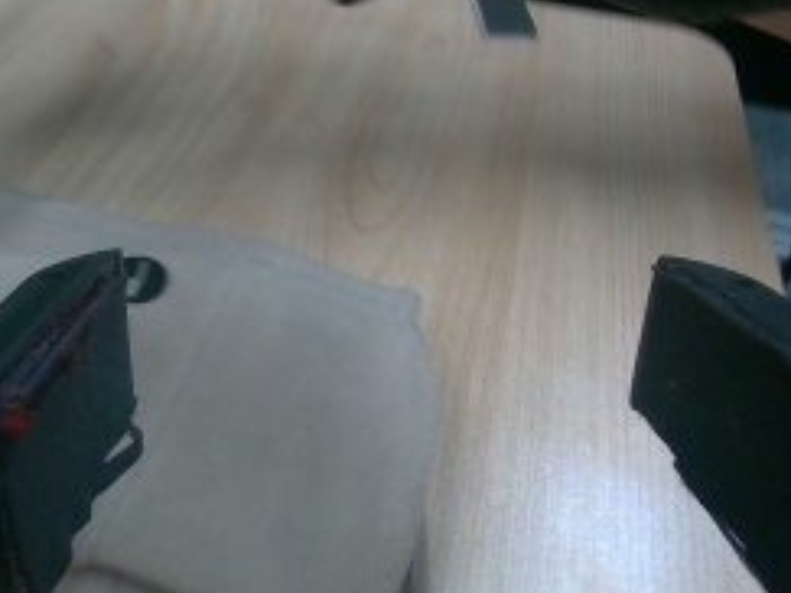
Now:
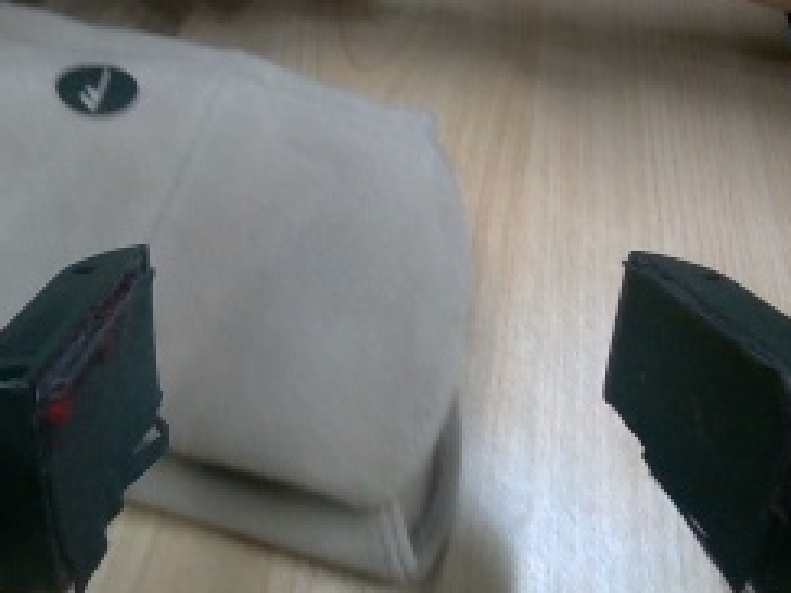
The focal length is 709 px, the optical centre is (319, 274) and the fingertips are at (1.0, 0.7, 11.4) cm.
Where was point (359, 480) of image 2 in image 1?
out of view
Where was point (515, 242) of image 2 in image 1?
[493, 395]
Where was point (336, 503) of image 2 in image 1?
out of view
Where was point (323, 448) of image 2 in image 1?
out of view
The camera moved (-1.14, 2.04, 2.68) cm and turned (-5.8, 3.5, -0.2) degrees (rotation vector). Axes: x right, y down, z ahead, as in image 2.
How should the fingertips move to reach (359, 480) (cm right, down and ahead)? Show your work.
In image 1: out of view, so can't triangulate
Depth by eye ≈ 12.1 cm
Right of the camera = (x - centre x) * depth / focal length = (359 - 319) * 12.1 / 709 = 0.7 cm
Down from the camera = (y - centre y) * depth / focal length = (480 - 274) * 12.1 / 709 = 3.5 cm
Offset = (right, down, depth) - fingertips = (0.7, 3.5, 12.1) - (1.0, 0.7, 11.4) = (-0.3, 2.8, 0.7) cm
If I closed now, would that point be between the fingertips? no
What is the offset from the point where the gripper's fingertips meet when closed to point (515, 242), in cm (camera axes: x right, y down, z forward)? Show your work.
In image 1: (493, 395)
Lens distortion: small
Corrected for the turn = (493, 395) rotated by (5.8, -3.5, 0.2) degrees = (446, 322)
Shift in y = 322 - 242 = 80 px
Pixels from centre = 322 - 274 = 48 px
Depth = (focal length * move down - pixels from centre * move ahead) / shift = (709 * 2.04 - 48 * 2.68) / 80 = (1446.36 - 128.64) / 80 = 1317.72 / 80 = 16.5 cm
Right of the camera = (x - centre x) * depth / focal length = (515 - 319) * 16.5 / 709 = 4.6 cm
Down from the camera = (y - centre y) * depth / focal length = (242 - 274) * 16.5 / 709 = -0.7 cm
Offset = (right, down, depth) - fingertips = (4.6, -0.7, 16.5) - (1.0, 0.7, 11.4) = (3.6, -1.4, 5.1) cm
If I closed now, would that point be between the fingertips? no
